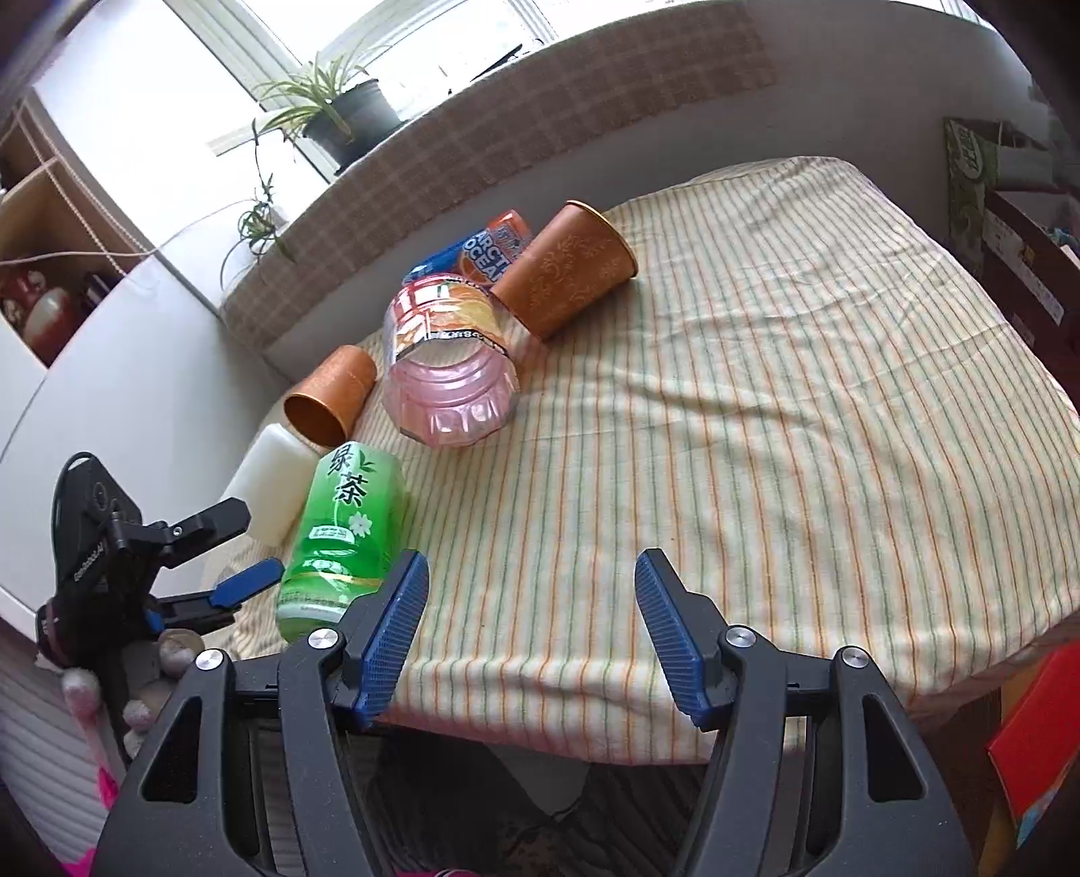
Q: To grab the striped cushion at (804,406), should the gripper move toward the right or left side of the image?
A: Right
Q: To drag the striped cushion at (804,406) away from the centre of the photo, which way should it be pulled, right or left?
A: Right
